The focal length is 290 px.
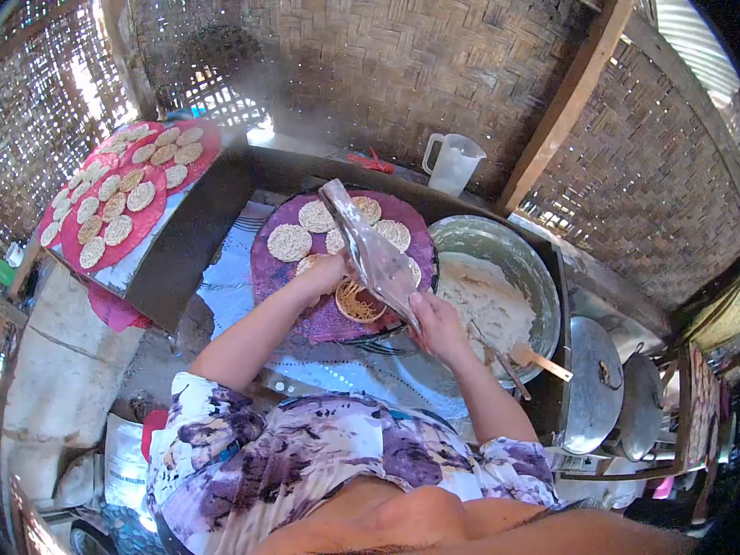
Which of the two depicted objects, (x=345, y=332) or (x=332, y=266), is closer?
(x=332, y=266)

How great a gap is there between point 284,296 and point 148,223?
1.294ft

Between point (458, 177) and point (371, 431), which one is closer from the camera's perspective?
point (371, 431)

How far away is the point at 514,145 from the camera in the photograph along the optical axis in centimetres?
63.8

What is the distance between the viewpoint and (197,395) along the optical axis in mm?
257

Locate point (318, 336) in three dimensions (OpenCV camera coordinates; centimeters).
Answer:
(-8.1, 9.3, 43.7)

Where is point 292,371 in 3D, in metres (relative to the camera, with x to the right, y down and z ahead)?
(-0.174, 0.214, 0.601)

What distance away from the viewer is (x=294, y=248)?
0.50m

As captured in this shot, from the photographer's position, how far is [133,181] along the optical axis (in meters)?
0.48

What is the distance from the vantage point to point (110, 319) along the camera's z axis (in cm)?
54.6

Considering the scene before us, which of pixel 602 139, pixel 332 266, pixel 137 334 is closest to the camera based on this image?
pixel 332 266

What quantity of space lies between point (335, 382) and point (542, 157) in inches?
29.05

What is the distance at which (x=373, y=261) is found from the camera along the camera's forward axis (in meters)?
0.35

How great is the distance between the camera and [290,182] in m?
0.83

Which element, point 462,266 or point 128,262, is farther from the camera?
point 462,266

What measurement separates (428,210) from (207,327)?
0.66 meters

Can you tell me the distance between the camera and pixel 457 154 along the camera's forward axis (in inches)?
27.03

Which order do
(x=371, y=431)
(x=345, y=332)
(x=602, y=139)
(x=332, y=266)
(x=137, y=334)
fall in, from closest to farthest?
(x=371, y=431)
(x=332, y=266)
(x=345, y=332)
(x=602, y=139)
(x=137, y=334)

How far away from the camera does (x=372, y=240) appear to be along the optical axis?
0.36 metres

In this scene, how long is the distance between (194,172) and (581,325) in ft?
3.74

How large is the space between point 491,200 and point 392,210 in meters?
0.41

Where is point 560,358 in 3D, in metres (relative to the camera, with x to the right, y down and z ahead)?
(0.437, 0.181, 0.520)

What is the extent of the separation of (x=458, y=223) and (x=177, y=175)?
27.54 inches
